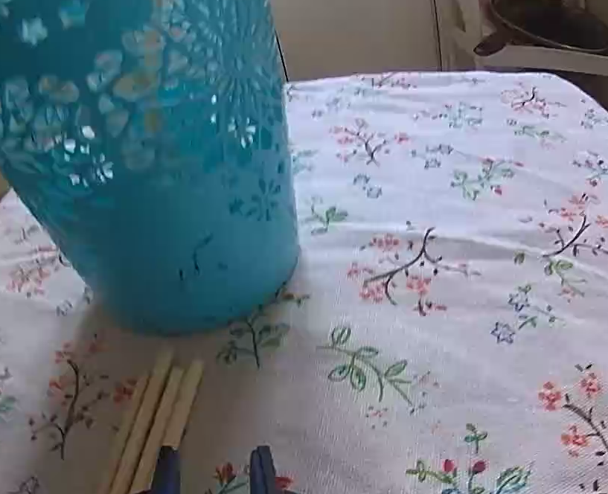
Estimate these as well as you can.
hey which is further back, pixel (385,315) or pixel (344,103)
Reply in plain English.
Answer:
Pixel (344,103) is the farther one.
How much distance separates the camera from pixel (272,44)? Reply in plain English.
Answer:
About 15.0cm.
Please report the distance between the lens and pixel (104,12). Reply in plain English.
Answer:
9.7cm from the camera.
How far do you reckon pixel (146,449) is from pixel (385,315)? Reply in plain English.
Answer:
Best guess: 10.2cm.
Where along the depth axis is pixel (146,449), counting from the camera? Reply in plain English.
Answer:
Close to 13.7cm.
Next: pixel (472,183) or pixel (580,466), which is closer to the camera? Reply in plain English.
Answer:
That's pixel (580,466).
